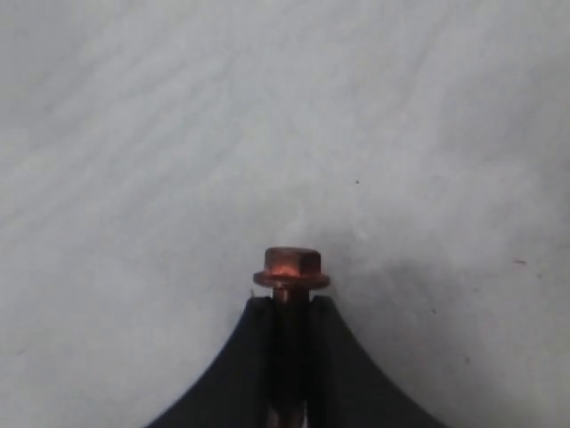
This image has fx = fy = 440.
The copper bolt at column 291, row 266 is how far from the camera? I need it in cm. approx. 10.6 cm
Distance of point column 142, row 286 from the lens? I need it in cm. approx. 13.7 cm
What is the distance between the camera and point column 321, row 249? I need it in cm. approx. 12.9 cm
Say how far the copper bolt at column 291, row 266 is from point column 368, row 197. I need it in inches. approx. 1.3 in
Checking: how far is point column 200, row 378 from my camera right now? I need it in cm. approx. 7.8 cm
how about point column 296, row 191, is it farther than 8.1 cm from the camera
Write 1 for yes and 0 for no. 1
